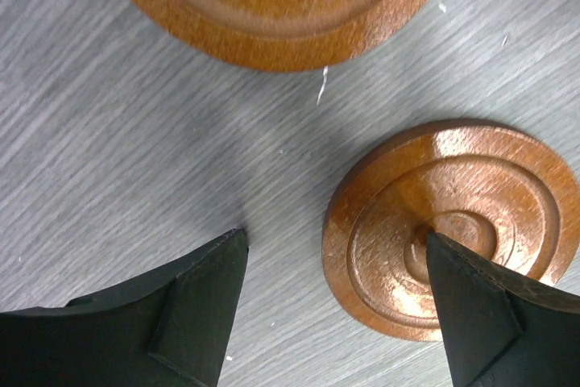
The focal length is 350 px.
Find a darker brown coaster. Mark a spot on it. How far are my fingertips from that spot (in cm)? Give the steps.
Where the fingertips would meet: pixel (335, 237), depth ≈ 14.9 cm
Darker brown coaster: pixel (463, 179), depth ≈ 13.2 cm
Forward = object depth − fingertip depth = 13.2 − 14.9 = -1.7 cm
Right of the fingertips ≈ 4.9 cm
Down from the fingertips ≈ -2.4 cm
Straight-line distance = √(forward² + right² + down²) = √((-1.7)² + 4.9² + (-2.4)²) = 5.7 cm
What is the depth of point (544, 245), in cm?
14.8
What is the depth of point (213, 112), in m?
0.125
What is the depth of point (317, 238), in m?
0.153
